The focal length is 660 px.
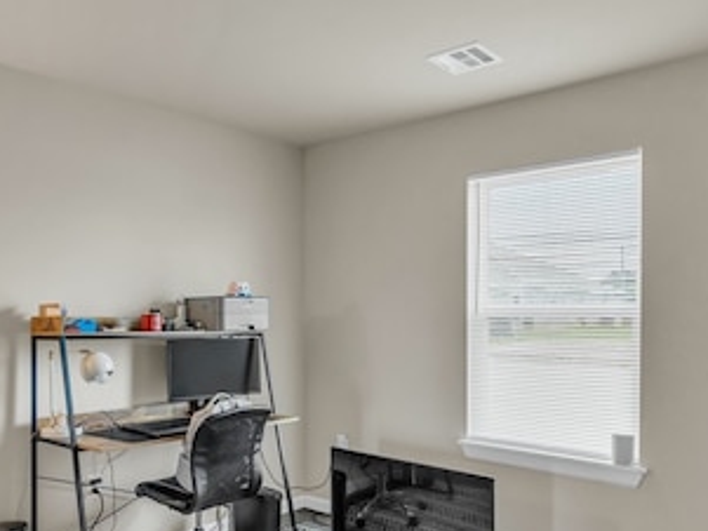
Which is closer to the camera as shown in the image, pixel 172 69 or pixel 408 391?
pixel 172 69

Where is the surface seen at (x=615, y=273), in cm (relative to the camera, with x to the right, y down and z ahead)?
(123, 6, 323)

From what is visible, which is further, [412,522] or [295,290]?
[295,290]

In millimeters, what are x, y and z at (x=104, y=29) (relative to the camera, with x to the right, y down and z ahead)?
(-980, -905, 2641)

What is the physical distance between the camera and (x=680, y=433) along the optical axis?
2936 millimetres

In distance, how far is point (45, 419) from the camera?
2.98 metres

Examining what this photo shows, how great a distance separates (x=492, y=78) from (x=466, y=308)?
1.17 m

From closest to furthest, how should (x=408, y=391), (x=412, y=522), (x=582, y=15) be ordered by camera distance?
(x=582, y=15)
(x=412, y=522)
(x=408, y=391)

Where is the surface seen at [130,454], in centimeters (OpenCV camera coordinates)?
(-119, 101, 331)

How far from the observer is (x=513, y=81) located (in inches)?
130

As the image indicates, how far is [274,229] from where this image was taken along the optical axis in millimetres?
4248

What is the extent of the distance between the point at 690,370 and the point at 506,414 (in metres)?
0.92

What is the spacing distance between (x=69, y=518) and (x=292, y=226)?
2247 millimetres

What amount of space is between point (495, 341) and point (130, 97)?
2.31 metres

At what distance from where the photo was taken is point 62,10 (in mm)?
2476

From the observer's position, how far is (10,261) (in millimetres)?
2916

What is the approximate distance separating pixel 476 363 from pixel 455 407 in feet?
0.91

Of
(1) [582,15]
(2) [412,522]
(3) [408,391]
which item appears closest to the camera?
(1) [582,15]

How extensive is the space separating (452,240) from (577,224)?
666 millimetres

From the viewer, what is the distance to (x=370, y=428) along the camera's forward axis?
398 centimetres

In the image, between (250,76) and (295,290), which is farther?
(295,290)

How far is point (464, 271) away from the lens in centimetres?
368

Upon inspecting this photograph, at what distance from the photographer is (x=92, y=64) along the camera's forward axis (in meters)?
3.00
